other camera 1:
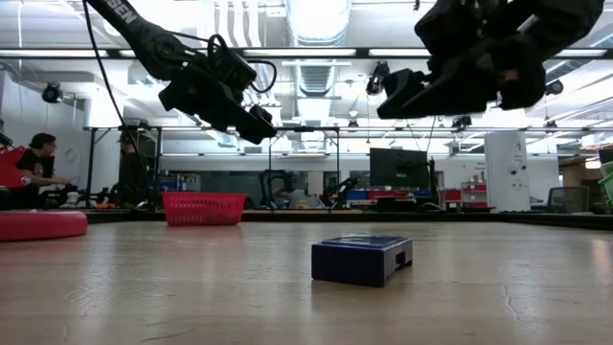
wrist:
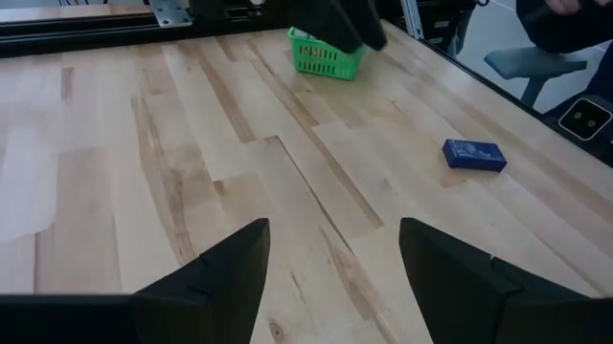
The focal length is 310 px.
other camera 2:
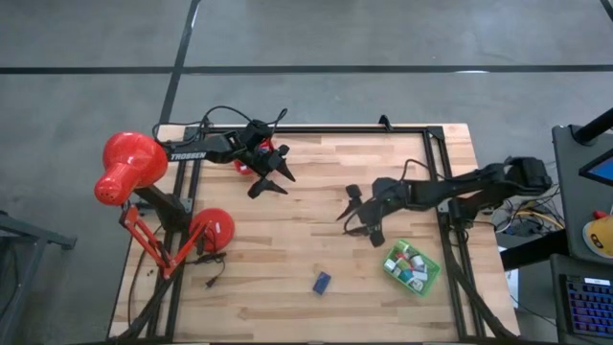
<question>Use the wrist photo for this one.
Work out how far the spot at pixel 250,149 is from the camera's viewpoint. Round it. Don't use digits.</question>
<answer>Thirty-four centimetres</answer>
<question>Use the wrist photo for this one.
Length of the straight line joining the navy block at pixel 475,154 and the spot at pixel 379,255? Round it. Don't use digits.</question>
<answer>Eighteen centimetres</answer>
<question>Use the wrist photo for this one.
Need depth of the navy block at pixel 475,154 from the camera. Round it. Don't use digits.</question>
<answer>Thirty-five centimetres</answer>
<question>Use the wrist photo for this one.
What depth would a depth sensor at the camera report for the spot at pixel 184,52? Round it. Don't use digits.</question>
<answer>Forty-eight centimetres</answer>
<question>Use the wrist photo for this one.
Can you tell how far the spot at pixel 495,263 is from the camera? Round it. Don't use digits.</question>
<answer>Seven centimetres</answer>
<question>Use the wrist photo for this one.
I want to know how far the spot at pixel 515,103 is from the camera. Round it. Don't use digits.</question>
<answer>Forty-six centimetres</answer>
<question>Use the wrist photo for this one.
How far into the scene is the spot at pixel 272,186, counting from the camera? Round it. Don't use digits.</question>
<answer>Thirty-one centimetres</answer>
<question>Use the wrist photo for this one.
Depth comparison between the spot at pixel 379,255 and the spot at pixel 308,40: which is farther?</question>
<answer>The spot at pixel 308,40</answer>
